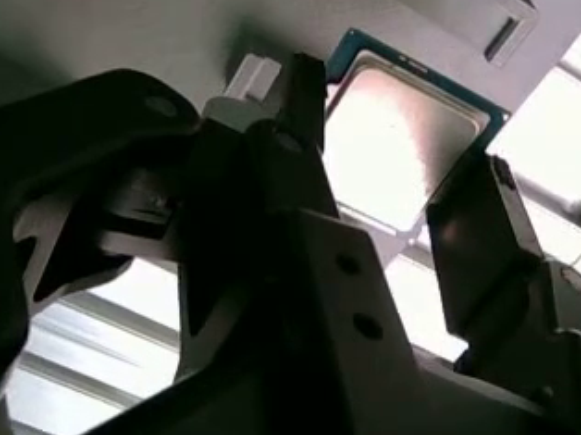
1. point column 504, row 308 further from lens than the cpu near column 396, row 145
No
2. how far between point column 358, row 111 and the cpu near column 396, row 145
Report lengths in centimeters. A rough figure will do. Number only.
1
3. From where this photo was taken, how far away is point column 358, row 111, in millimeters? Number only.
142
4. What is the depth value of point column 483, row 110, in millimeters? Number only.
142
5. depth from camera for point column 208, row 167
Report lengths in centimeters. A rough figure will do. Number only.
11
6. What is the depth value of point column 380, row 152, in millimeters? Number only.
148
